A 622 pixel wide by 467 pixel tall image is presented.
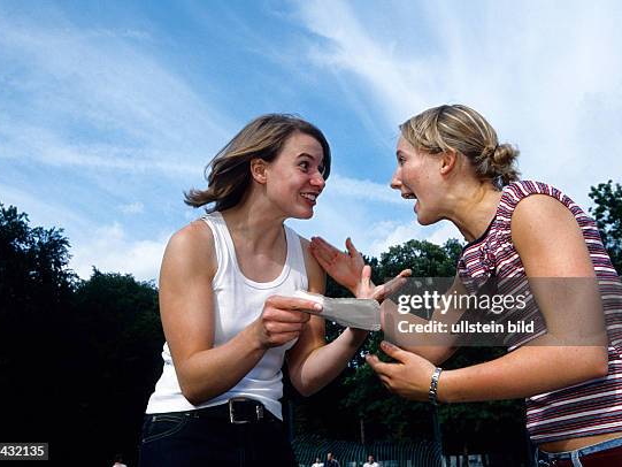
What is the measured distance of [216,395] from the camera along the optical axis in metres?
3.25

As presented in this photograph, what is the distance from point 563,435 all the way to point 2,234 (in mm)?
34375

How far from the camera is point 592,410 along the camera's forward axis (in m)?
2.86

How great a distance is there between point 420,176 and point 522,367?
4.18ft

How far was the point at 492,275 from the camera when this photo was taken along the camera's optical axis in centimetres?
330

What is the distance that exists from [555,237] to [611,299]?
408mm

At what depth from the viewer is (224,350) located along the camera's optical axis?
3.13m

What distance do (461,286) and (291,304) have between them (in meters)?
1.23

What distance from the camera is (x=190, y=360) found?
10.7 ft

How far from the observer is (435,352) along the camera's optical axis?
12.7 feet

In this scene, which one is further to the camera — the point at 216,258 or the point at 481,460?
the point at 481,460

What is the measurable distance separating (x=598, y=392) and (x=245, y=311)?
1.67 meters

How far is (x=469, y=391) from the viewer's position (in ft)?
9.29

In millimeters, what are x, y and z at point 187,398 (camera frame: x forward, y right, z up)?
(3330, -565, -758)

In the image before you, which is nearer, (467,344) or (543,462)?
(543,462)

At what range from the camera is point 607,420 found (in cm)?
282

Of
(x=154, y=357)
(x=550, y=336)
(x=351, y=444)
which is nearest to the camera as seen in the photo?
(x=550, y=336)

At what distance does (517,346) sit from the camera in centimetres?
310

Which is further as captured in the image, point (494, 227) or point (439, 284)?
point (439, 284)

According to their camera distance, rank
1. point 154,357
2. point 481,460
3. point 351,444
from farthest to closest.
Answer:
point 481,460 → point 154,357 → point 351,444

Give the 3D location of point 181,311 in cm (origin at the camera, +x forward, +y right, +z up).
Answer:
(339, -61, -36)

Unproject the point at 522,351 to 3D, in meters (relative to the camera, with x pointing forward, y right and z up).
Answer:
(2.77, 0.81, -0.45)

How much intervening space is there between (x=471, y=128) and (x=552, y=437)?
5.02 ft
